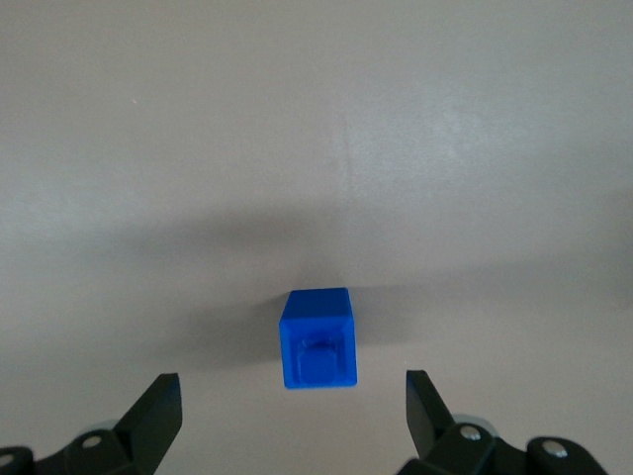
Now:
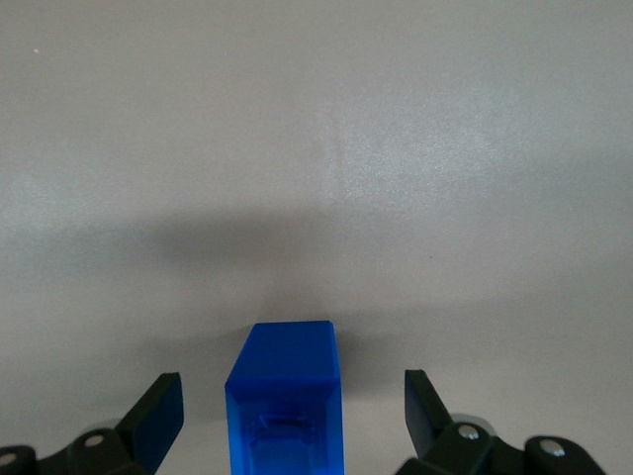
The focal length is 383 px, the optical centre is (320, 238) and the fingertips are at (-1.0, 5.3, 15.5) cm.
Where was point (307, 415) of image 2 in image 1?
[332, 340]
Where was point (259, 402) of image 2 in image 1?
[302, 331]
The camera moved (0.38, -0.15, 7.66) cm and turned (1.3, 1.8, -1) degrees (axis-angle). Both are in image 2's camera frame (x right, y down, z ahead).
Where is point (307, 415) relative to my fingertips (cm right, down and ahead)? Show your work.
Match in image 1: (332, 340)
Lens distortion: small
With the camera's turn undone = (332, 340) rotated by (-1.3, -1.8, 1) degrees = (318, 349)
Disparity in y = 349 - 415 = -66 px
Pixels from centre = 349 - 238 = 111 px
Depth = (focal length · move down - pixels from centre · move ahead) / disparity = (383 · (-0.15) - 111 · 7.66) / (-66) = (-57.45 - 850.26) / (-66) = -907.71 / (-66) = 13.8 cm
Right of the camera = (x - centre x) · depth / focal length = (307 - 320) · 13.8 / 383 = -0.5 cm
Down from the camera = (y - centre y) · depth / focal length = (415 - 238) · 13.8 / 383 = 6.4 cm
From the fingertips = (right, down, depth) - fingertips = (-0.5, 6.4, 13.8) - (-1.0, 5.3, 15.5) = (0.5, 1.1, -1.7) cm
Is that point where the fingertips would close? yes
